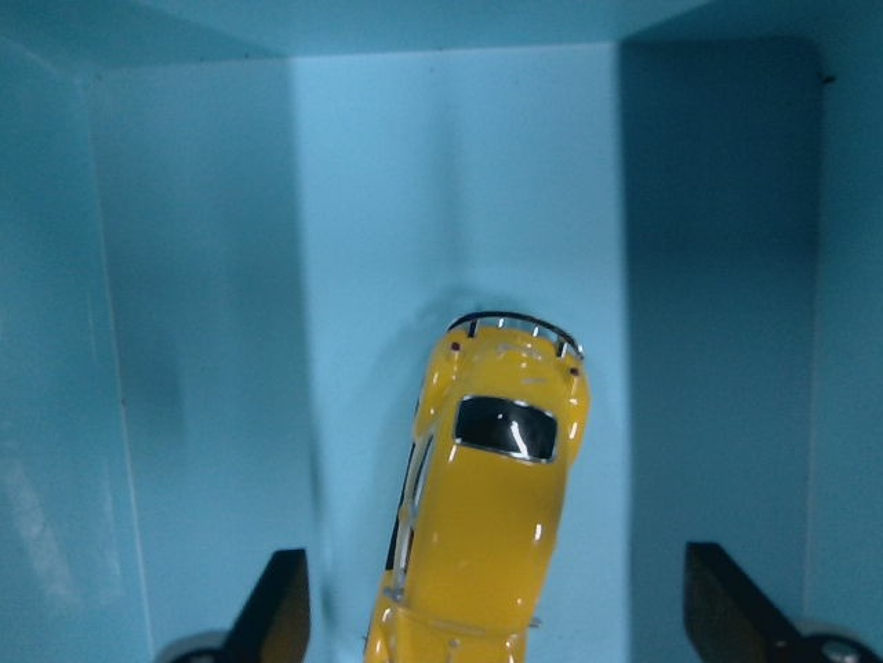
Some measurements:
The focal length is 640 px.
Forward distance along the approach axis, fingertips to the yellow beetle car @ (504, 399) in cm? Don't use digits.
One centimetre.
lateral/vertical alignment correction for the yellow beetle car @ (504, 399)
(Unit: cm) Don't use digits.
Right zero centimetres and up four centimetres.
